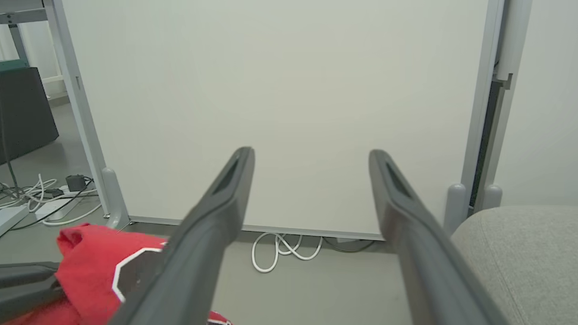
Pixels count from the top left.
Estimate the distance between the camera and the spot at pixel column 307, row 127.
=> 0.700m
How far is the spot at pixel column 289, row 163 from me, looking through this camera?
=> 0.754m
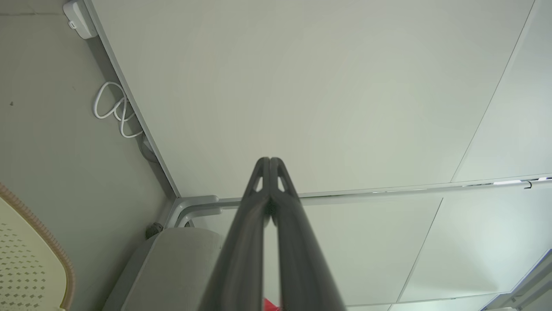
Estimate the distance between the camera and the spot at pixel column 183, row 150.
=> 0.796m
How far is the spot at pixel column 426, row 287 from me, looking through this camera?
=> 1.393m
